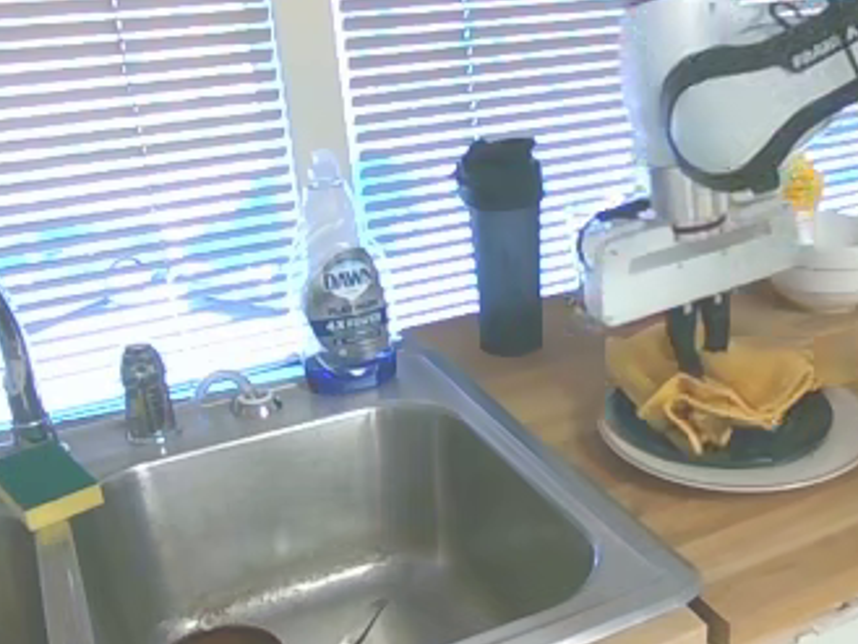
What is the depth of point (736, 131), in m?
0.691
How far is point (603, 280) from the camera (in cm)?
85.4
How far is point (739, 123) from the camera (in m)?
0.689
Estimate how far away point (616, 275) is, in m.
0.856
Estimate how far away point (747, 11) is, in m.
0.775
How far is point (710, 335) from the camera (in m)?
0.927
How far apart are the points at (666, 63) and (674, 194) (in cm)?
10.3
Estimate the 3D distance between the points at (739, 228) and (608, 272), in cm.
12.9
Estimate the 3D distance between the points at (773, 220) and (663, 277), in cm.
11.5
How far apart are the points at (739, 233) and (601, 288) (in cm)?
13.7
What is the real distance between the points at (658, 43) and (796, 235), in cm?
22.6
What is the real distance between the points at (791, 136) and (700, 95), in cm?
6.7
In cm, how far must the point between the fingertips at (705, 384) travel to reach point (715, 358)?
3.1
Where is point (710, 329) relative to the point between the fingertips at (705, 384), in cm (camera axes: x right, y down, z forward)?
0.0, -4.9, -3.3
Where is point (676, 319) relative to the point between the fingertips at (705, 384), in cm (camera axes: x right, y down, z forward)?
-3.1, -5.8, -3.9
